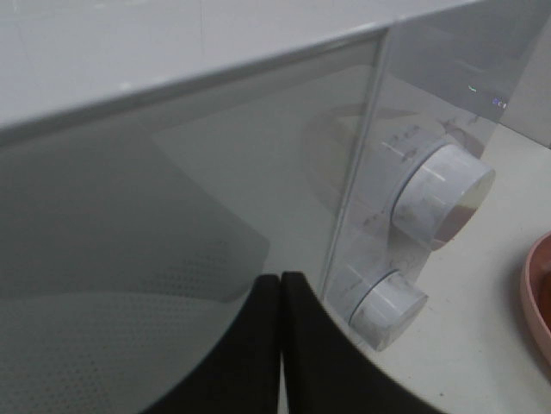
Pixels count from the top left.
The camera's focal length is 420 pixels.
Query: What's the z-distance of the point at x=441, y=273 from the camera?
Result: 391 mm.
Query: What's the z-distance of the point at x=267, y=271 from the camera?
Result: 131 mm.
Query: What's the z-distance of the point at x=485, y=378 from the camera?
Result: 319 mm.
